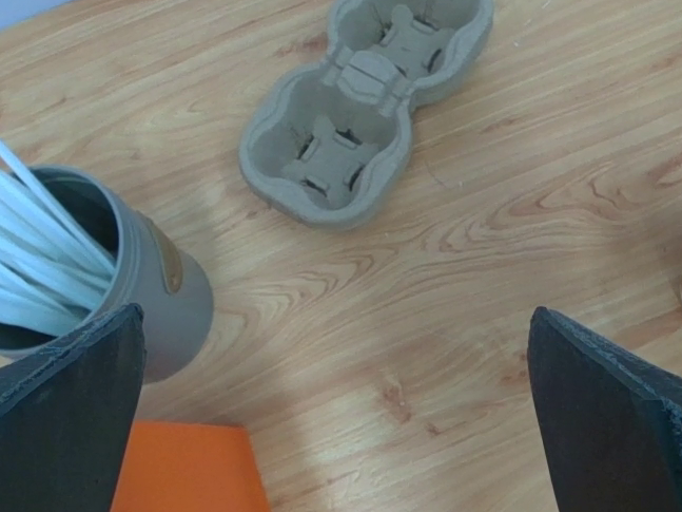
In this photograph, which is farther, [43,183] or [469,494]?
[469,494]

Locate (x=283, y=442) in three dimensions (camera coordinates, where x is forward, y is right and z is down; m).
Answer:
(0.471, -0.040, 0.127)

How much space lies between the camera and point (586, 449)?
0.373 feet

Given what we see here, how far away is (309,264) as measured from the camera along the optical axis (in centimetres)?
50.2

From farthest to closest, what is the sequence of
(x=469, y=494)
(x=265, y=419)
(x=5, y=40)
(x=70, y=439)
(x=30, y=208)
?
(x=5, y=40), (x=265, y=419), (x=469, y=494), (x=30, y=208), (x=70, y=439)

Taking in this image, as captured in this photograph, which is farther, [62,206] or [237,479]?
[237,479]

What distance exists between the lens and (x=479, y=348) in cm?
47.0

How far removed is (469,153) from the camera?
20.01 inches

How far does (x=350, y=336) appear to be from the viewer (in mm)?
485

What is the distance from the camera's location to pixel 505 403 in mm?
459

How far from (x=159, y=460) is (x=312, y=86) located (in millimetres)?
279

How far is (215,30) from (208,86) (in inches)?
2.06

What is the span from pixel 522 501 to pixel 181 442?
228mm

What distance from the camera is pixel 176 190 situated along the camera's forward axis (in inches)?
20.92

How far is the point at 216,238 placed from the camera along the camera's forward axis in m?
0.517

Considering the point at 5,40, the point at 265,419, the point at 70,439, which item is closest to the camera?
the point at 70,439

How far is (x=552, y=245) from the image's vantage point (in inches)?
19.00

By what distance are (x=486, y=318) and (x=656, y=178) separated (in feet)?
0.519

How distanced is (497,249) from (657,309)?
11.3 centimetres

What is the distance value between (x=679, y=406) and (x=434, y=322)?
391 mm

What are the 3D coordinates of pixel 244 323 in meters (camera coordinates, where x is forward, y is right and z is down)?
(0.497, -0.070, 0.049)

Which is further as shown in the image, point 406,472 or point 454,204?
point 454,204

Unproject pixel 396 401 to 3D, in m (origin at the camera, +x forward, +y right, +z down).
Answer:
(0.468, 0.038, 0.099)
